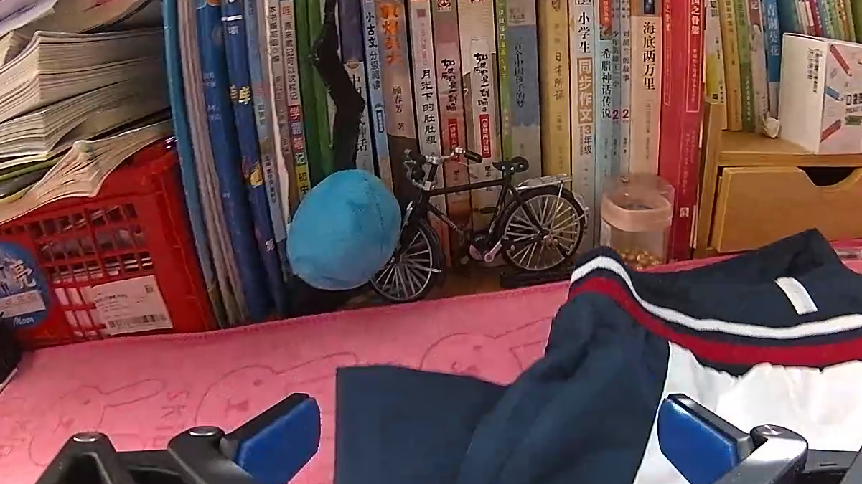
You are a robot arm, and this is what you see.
- In image terms, which way, left or right, should the gripper shift to go from the small black model bicycle at [536, 229] over to the blue plush ball at [344, 229]?
= left
- Seen from the camera, does reaching the small black model bicycle at [536, 229] from its right put the hand between the blue plush ball at [344, 229] and the small black model bicycle at [536, 229]?
= no
